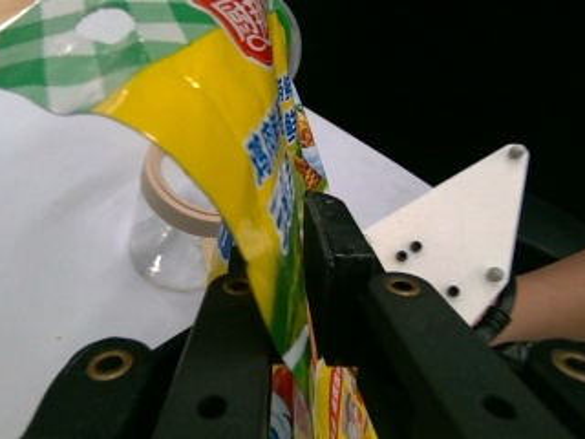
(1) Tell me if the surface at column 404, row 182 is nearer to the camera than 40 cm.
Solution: no
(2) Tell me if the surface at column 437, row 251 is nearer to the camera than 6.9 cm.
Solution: no
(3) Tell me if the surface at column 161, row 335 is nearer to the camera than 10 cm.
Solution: no
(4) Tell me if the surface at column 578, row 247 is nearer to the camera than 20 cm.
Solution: no
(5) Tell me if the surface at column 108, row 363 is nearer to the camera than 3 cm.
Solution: no
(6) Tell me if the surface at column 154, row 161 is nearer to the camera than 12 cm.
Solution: no
